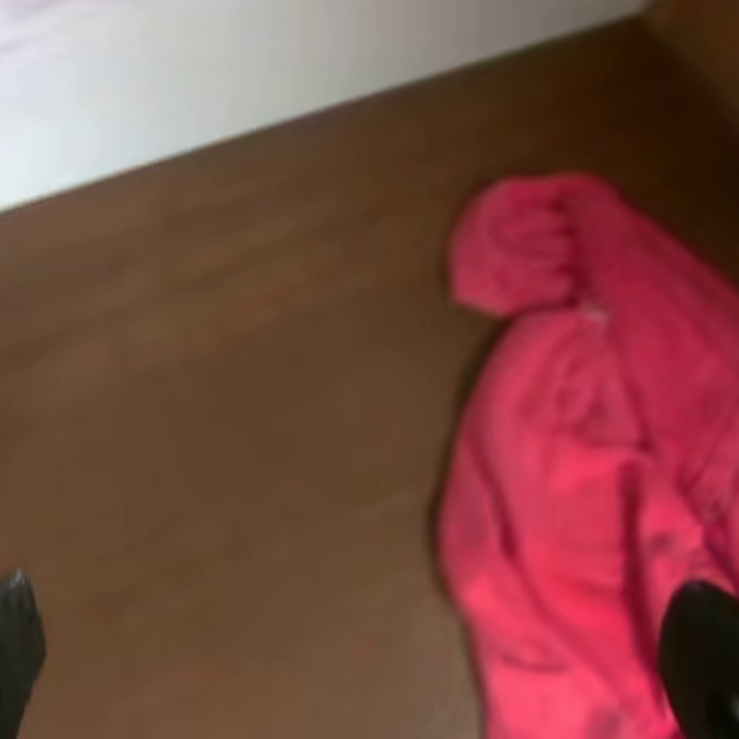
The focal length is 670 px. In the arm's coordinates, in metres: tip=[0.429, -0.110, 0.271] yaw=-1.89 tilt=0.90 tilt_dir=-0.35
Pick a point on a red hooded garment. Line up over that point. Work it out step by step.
Red hooded garment: at (623, 493)
Spot straight below the gripper: (328, 681)
Gap right in the image ≈ 0.175 m
Gap up in the image ≈ 0.103 m
Image right, in the arm's axes = (cos(yaw), sin(yaw)) = (cos(-1.89), sin(-1.89)) = (-0.314, -0.949)
Image up, in the arm's axes = (-sin(yaw), cos(yaw)) = (0.949, -0.314)
Move = gap right × image right + gap up × image up = 0.175 × (-0.314, -0.949) + 0.103 × (0.949, -0.314) = (0.043, -0.198) m
Target = tip + move = (0.429, -0.110) + (0.043, -0.198) = (0.472, -0.308) m
Length of the move = √(0.043² + (-0.198)²) = 0.203 m
Already lined up (within 0.02 m)? 0.203 ≥ 0.02, so no
